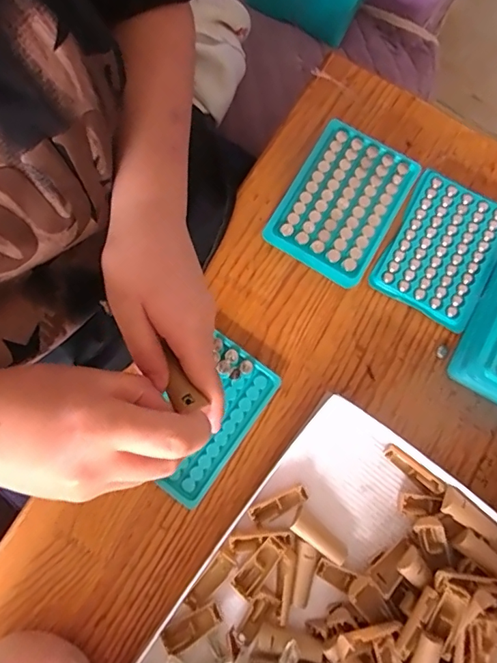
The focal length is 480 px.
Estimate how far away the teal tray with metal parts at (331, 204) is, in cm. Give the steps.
Edge pixels: (379, 141), (305, 265)
Real span ≈ 13.3 cm
Span in the image = √((379 - 305)² + (265 - 141)²) = 144 px
Distance = focal length · real span / span in the image = 480 · 13.3 / 144 = 44.3 cm
